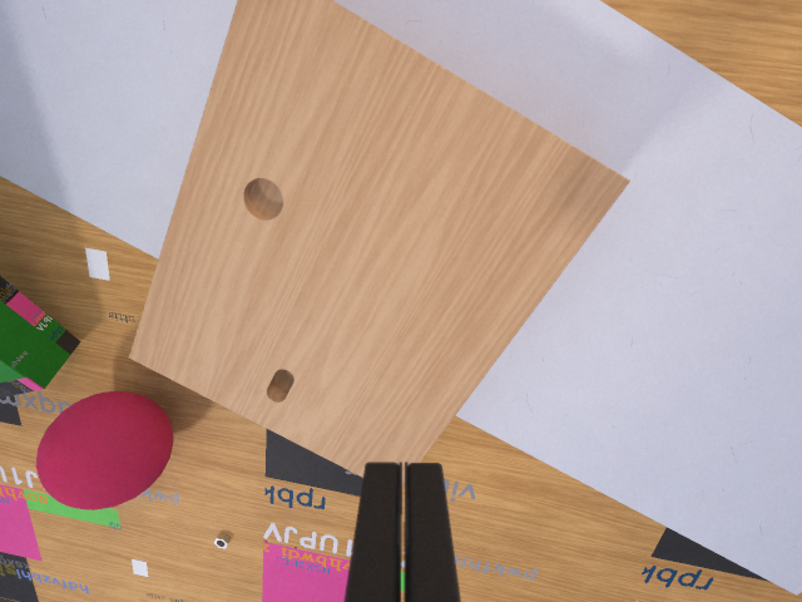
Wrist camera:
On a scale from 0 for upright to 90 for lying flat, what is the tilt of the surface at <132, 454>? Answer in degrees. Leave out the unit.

26

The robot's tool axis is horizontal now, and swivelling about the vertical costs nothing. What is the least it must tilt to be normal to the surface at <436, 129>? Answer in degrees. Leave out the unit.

90

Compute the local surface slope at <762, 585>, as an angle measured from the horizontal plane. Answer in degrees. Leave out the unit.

1

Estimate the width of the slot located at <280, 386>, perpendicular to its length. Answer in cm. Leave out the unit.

1.1

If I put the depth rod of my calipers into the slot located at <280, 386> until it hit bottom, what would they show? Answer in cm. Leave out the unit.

1.1

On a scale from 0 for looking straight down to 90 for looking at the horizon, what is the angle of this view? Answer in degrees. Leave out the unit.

22

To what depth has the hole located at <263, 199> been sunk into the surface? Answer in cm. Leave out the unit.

0.7

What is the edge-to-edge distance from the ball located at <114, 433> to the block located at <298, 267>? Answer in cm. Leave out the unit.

3.7

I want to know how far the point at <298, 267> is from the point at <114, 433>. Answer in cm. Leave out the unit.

14.5

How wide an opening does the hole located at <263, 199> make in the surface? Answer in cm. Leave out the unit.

1.8

